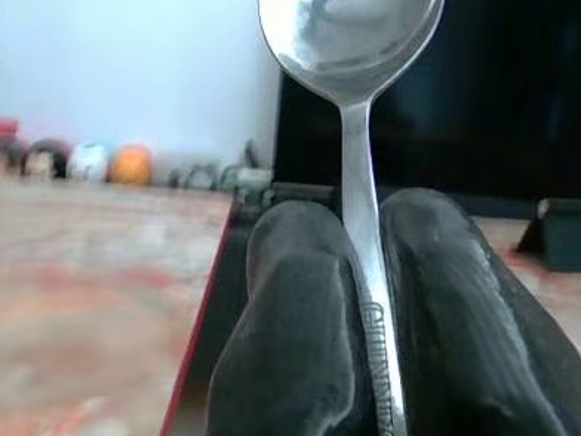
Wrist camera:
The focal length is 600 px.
The surface at (157, 374) lies at roughly 36.9 cm from the camera.
Of the surface at (101, 291) and the surface at (95, 371), the more distant from the viewpoint is the surface at (101, 291).
The surface at (70, 387) is farther from the camera than the surface at (506, 303) by 28.1 cm.
